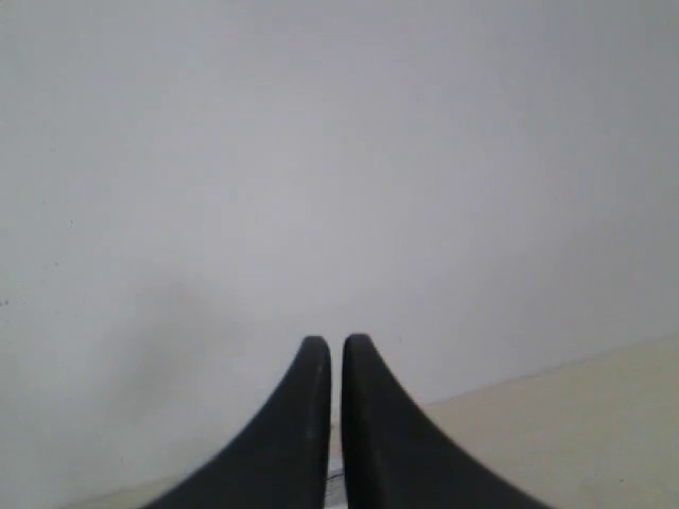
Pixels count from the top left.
Query: Does the gap between the lens and the surface at column 371, row 162 exceed 31cm?
Result: Yes.
Query: Estimate depth: the surface at column 536, row 385. (in cm)
Result: 67.1cm.
Query: Quick one: depth of the surface at column 278, row 347 (cm)?
Result: 69.7cm.
Query: depth from camera for the surface at column 504, row 103
(in cm)
Result: 61.2cm.
Query: Depth of the surface at column 53, row 426 from the viewer (cm)?
Result: 73.7cm.
Query: Distance from camera to the surface at column 490, row 208: does it exceed 30cm?
Result: Yes.
Query: From this vantage point, how far off is the surface at column 456, row 215 (cm)?
Result: 64.6cm.
